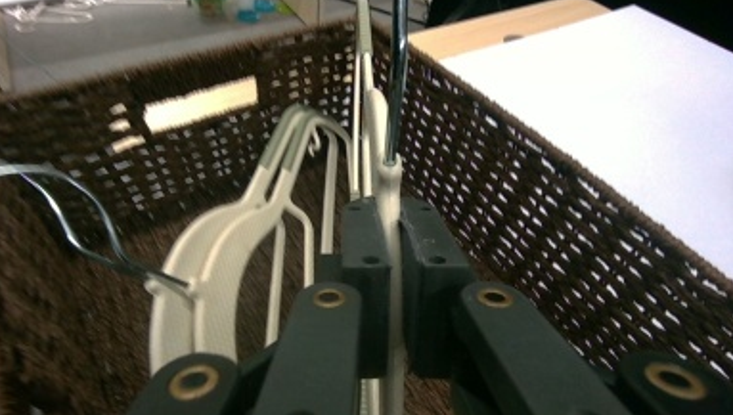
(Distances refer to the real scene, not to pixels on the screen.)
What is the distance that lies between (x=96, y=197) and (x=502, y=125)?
26.7 centimetres

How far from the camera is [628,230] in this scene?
20.5 cm

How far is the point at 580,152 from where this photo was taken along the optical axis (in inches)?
16.91

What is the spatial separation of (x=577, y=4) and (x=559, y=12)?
5.4cm

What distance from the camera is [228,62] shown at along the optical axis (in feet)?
0.883

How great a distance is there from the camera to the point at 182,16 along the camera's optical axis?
5.781ft

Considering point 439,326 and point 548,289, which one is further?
point 548,289

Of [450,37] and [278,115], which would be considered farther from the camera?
[450,37]

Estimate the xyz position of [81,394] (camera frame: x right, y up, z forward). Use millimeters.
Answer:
(-135, -89, 192)

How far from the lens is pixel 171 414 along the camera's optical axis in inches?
1.99

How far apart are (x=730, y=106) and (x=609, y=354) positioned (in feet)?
1.504

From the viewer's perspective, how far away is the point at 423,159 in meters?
0.321

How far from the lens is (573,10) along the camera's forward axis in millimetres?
695

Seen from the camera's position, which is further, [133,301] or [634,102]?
[634,102]

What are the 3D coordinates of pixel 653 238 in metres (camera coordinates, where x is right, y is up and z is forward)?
(0.134, -0.014, 0.197)

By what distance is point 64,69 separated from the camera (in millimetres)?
1453

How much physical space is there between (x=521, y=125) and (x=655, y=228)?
0.083m

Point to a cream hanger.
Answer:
[387,178]
